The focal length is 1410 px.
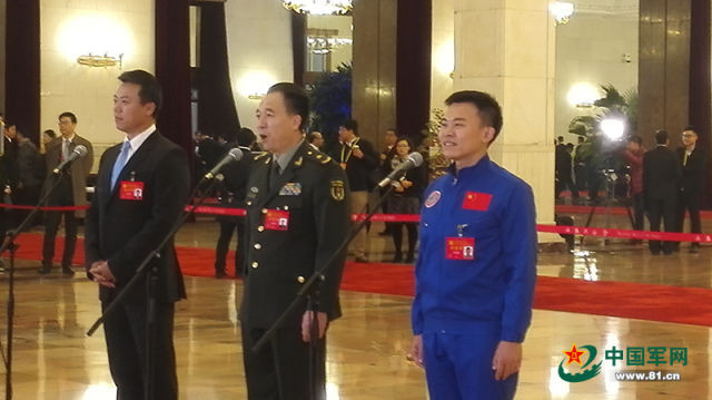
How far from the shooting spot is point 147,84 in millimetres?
6191

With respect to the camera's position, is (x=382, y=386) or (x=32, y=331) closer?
(x=382, y=386)

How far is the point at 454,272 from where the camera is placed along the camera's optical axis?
471 centimetres

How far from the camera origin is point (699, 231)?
64.1 ft

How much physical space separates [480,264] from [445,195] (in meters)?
0.29

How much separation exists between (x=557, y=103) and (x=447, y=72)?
11.9 metres

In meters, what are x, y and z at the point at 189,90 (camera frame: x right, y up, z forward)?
(-2.89, 1.90, 24.53)

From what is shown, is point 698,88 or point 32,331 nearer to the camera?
point 32,331

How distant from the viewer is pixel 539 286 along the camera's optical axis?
13.9 meters

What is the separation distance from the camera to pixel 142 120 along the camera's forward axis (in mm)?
6207

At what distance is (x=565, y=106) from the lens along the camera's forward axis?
37.1m

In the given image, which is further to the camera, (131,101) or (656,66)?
(656,66)

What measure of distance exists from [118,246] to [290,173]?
0.98 metres

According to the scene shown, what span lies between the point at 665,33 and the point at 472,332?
2275cm

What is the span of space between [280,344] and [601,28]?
32.9 metres

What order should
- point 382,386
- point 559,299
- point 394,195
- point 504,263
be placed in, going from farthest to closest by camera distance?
point 394,195 > point 559,299 > point 382,386 > point 504,263

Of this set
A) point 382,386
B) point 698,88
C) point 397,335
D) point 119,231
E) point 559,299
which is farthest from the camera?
point 698,88

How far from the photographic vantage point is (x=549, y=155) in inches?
683

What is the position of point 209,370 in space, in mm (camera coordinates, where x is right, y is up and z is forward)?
(-904, -1052, 8719)

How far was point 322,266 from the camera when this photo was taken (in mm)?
5344

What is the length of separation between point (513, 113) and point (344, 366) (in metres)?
8.60

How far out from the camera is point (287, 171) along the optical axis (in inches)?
221

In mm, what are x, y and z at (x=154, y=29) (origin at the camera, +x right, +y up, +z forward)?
(-3396, 2863, 23734)
